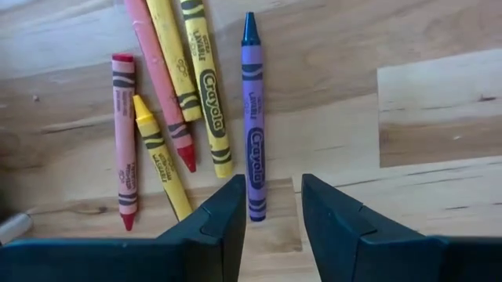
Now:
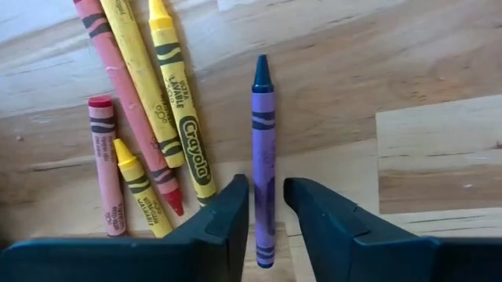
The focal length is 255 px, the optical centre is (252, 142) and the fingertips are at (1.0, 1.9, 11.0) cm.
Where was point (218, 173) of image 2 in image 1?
[232, 129]
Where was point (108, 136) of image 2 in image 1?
[129, 91]
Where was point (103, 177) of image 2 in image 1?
[119, 133]
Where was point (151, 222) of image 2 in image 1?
[165, 179]
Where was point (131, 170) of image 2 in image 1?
[148, 125]
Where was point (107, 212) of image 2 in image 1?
[121, 170]
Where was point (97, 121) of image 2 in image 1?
[120, 75]
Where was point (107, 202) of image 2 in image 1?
[121, 159]
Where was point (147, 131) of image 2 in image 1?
[167, 85]
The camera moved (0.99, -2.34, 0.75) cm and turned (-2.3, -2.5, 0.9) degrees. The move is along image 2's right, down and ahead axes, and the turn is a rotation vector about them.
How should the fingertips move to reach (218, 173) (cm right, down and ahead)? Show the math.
Match in image 1: (232, 129)
Lens distortion: small
Corrected for the turn = (232, 129) rotated by (2.3, 2.5, -0.9) degrees = (243, 119)
Disparity in y = 119 - 173 = -54 px
Pixels from centre = 119 - 142 = -23 px
Depth = (focal length * move down - pixels from centre * move ahead) / disparity = (255 * (-2.34) - (-23) * 0.75) / (-54) = (-596.7 - (-17.25)) / (-54) = -579.45 / (-54) = 10.7 cm
Right of the camera = (x - centre x) * depth / focal length = (218 - 252) * 10.7 / 255 = -1.4 cm
Down from the camera = (y - centre y) * depth / focal length = (173 - 142) * 10.7 / 255 = 1.3 cm
From the fingertips = (right, down, depth) - fingertips = (-1.4, 1.3, 10.7) - (1.0, 1.9, 11.0) = (-2.4, -0.6, -0.3) cm
Is that point where the fingertips would close? maybe
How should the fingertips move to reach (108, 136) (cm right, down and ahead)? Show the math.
Match in image 1: (129, 91)
Lens distortion: small
Corrected for the turn = (129, 91) rotated by (2.3, 2.5, -0.9) degrees = (141, 83)
Disparity in y = 83 - 136 = -53 px
Pixels from centre = 83 - 142 = -59 px
Depth = (focal length * move down - pixels from centre * move ahead) / disparity = (255 * (-2.34) - (-59) * 0.75) / (-53) = (-596.7 - (-44.25)) / (-53) = -552.45 / (-53) = 10.4 cm
Right of the camera = (x - centre x) * depth / focal length = (108 - 252) * 10.4 / 255 = -5.9 cm
Down from the camera = (y - centre y) * depth / focal length = (136 - 142) * 10.4 / 255 = -0.2 cm
From the fingertips = (right, down, depth) - fingertips = (-5.9, -0.2, 10.4) - (1.0, 1.9, 11.0) = (-6.9, -2.1, -0.6) cm
Is that point where the fingertips would close? no
